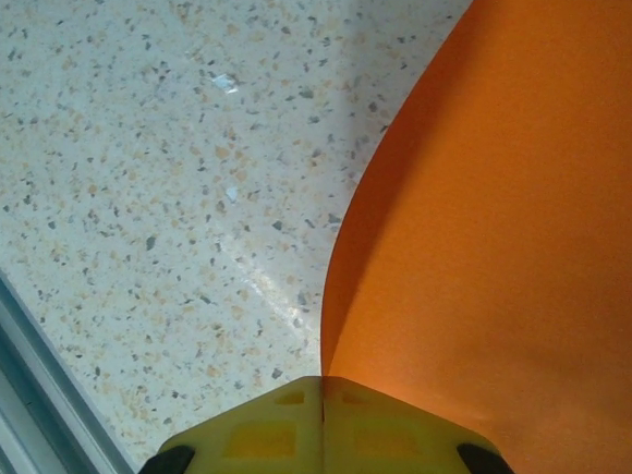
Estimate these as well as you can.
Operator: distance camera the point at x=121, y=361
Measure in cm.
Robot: 15.3 cm
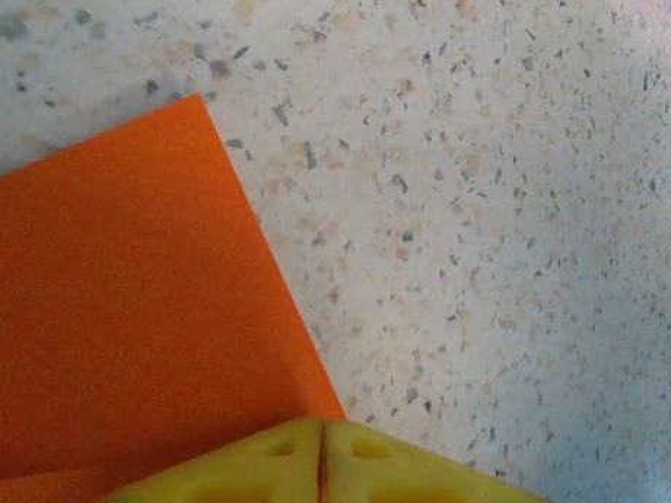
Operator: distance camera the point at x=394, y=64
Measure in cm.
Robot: 11.0 cm
